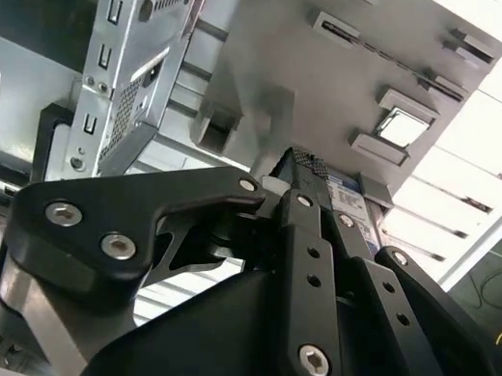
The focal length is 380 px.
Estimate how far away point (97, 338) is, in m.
0.065
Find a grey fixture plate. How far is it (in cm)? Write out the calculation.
Location: (273, 51)
Edges: (230, 33), (448, 123)
Span in the image = sqrt((448 - 230)^2 + (123 - 33)^2) = 236 px
Real span: about 21.6 cm
Depth = focal length * real span / span in the image = 380 * 21.6 / 236 = 34.8 cm
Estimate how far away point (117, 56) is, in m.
0.177
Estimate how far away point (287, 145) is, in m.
0.253
